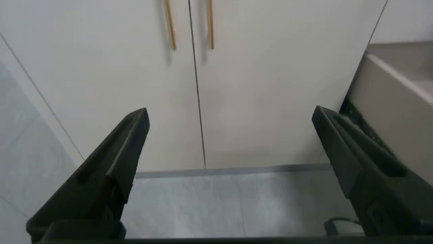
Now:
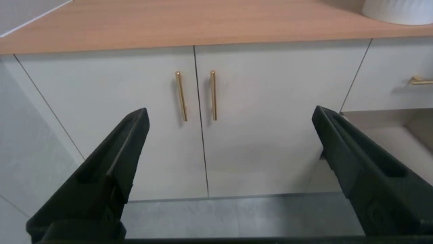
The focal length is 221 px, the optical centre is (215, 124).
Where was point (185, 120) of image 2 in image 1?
[174, 49]
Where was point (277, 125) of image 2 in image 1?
[288, 65]
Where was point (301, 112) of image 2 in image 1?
[318, 44]
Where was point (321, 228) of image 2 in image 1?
[336, 206]
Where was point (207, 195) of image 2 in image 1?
[203, 167]
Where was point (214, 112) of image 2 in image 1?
[210, 37]
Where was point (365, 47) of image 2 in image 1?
out of view
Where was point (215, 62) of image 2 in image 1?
out of view
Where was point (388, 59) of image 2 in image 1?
out of view
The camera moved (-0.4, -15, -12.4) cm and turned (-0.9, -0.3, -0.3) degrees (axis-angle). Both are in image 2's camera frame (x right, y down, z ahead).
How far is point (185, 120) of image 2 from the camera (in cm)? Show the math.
Match in image 1: (174, 49)
Lens distortion: small
Without the rotation = (174, 49) rotated by (0.9, 0.3, 0.3) degrees = (175, 45)
Shift in y = 45 - 120 = -75 px
Pixels from centre = 45 - 124 = -79 px
Depth = (focal length * move down - pixels from centre * move ahead) / shift = (221 * (-15) - (-79) * (-12.4)) / (-75) = (-3315 - 979.6) / (-75) = -4294.6 / (-75) = 57.3 cm
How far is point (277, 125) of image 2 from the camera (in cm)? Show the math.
Match in image 1: (288, 65)
Lens distortion: small
Without the rotation = (288, 65) rotated by (0.9, 0.3, 0.3) degrees = (290, 62)
Shift in y = 62 - 125 = -63 px
Pixels from centre = 62 - 124 = -62 px
Depth = (focal length * move down - pixels from centre * move ahead) / shift = (221 * (-15) - (-62) * (-12.4)) / (-63) = (-3315 - 768.8) / (-63) = -4083.8 / (-63) = 64.8 cm
